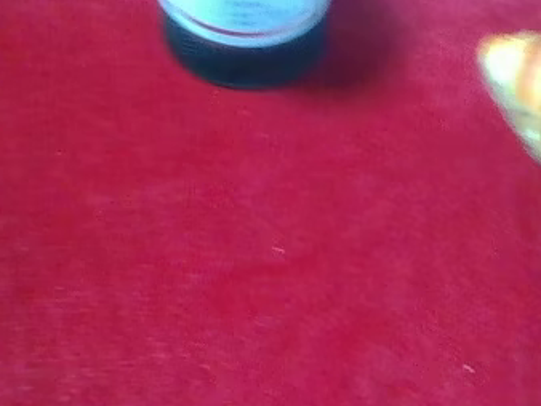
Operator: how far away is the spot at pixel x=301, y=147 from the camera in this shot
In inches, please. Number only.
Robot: 17.7
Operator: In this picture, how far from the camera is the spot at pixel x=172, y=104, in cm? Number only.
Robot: 45.8
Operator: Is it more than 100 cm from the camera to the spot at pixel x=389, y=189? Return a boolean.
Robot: False
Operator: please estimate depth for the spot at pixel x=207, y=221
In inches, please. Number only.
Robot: 16.8
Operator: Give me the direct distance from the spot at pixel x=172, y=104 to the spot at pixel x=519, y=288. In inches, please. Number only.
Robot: 7.1
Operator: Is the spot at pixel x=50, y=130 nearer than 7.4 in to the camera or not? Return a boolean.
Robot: False
